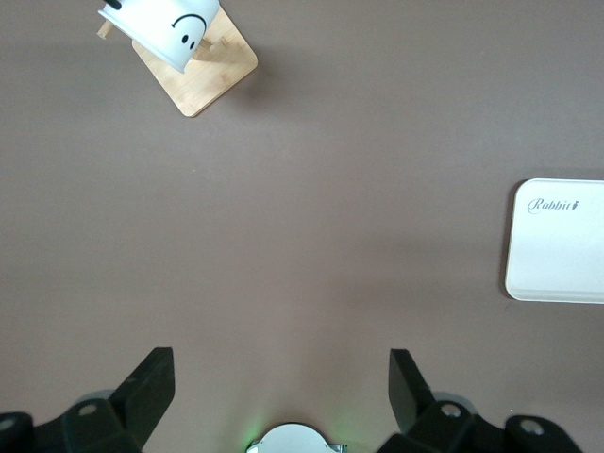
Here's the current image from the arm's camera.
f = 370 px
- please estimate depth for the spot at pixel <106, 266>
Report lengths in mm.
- Approx. 685 mm
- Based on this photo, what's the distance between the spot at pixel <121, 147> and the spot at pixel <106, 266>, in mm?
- Approx. 224 mm
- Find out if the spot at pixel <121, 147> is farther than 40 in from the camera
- No
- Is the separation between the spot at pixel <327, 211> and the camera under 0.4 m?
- No
